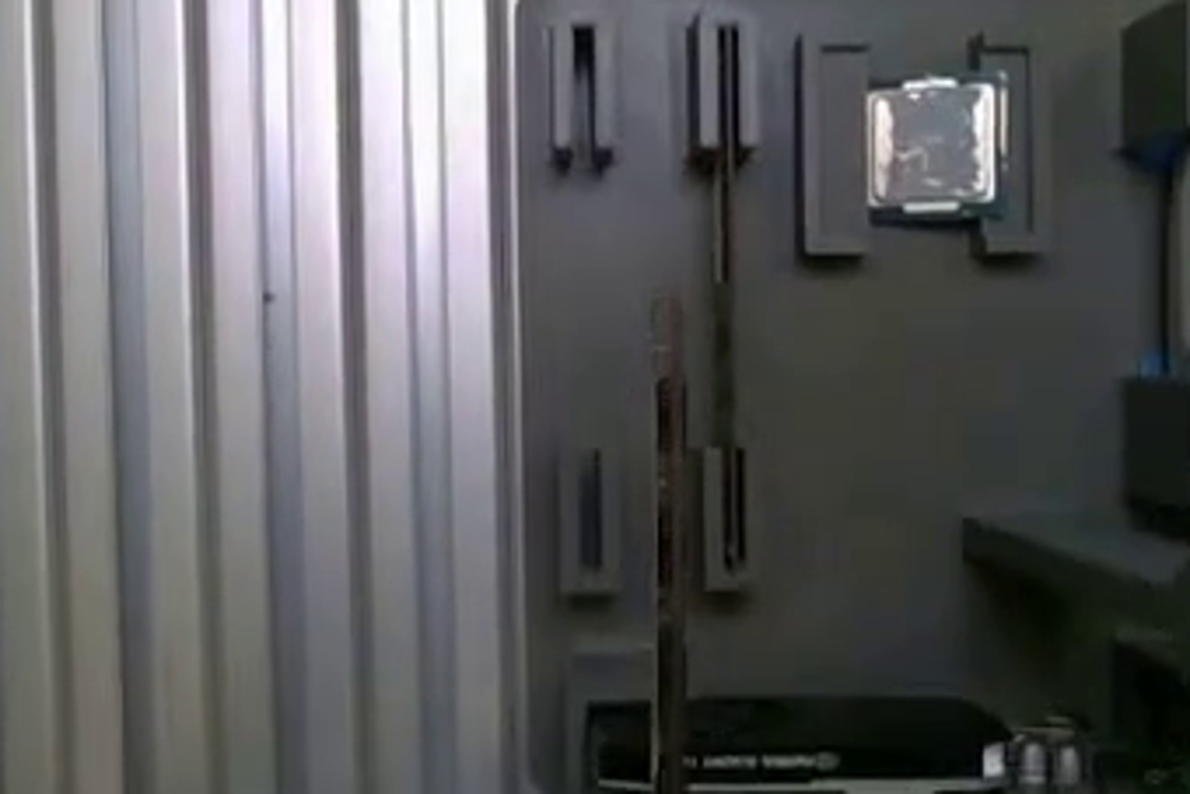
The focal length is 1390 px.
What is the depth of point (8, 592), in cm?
36.1
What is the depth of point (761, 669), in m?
0.363
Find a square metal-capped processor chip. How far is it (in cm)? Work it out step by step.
Pixel: (932, 127)
Edges: (935, 80), (940, 220)
Size in the image = sqrt((940 - 935)**2 + (220 - 80)**2) = 140 px
Actual size ~ 3.6 cm
Distance = focal length * actual size / size in the image = 1390 * 3.6 / 140 = 35.7 cm
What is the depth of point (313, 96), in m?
0.361
